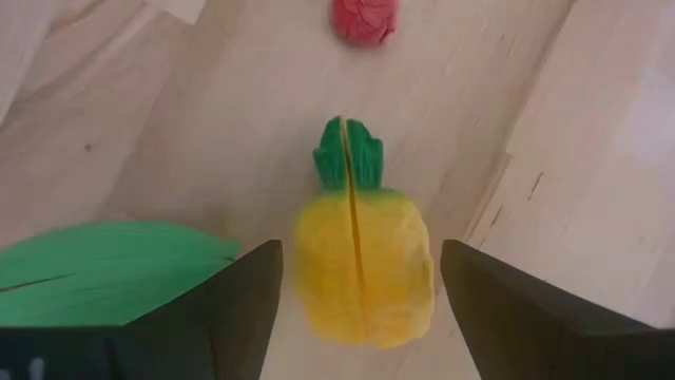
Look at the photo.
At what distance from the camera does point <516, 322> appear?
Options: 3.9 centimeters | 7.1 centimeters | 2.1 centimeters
7.1 centimeters
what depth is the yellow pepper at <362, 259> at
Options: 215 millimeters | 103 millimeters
103 millimeters
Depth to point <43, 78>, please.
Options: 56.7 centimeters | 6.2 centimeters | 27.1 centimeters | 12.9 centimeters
12.9 centimeters
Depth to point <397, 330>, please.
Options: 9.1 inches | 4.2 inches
4.2 inches
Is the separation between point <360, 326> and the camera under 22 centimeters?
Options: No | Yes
Yes
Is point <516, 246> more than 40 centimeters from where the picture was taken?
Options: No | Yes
No
